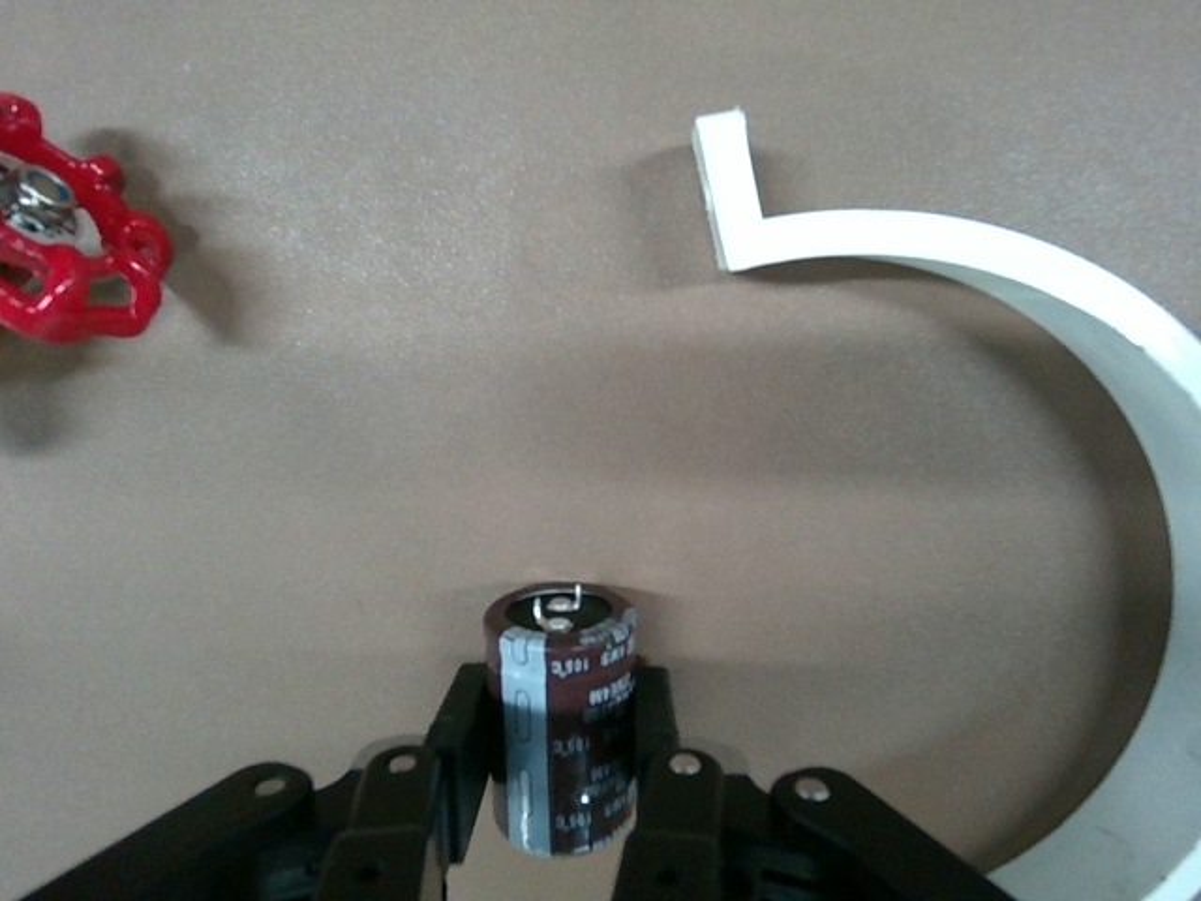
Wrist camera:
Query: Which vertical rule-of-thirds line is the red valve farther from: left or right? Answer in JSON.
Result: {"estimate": "right"}
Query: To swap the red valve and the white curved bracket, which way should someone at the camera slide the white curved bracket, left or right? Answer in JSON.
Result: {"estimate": "left"}
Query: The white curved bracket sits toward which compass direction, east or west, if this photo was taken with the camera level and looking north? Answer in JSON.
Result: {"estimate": "east"}
